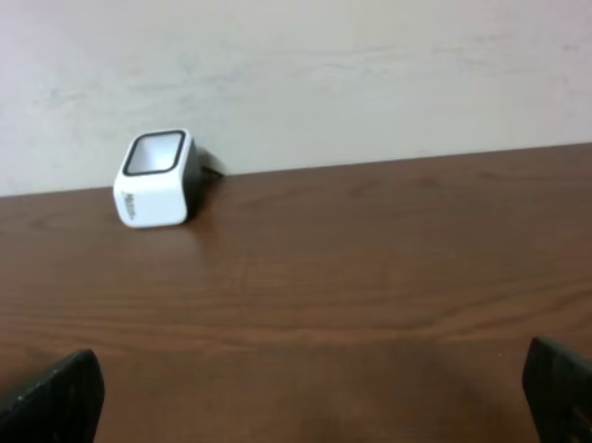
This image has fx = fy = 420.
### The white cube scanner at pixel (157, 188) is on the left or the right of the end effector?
left

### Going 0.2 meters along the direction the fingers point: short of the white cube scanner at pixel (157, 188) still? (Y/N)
Y

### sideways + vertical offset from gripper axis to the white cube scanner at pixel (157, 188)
left: 0.172 meters and down: 0.083 meters

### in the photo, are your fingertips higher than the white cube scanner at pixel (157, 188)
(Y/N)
N

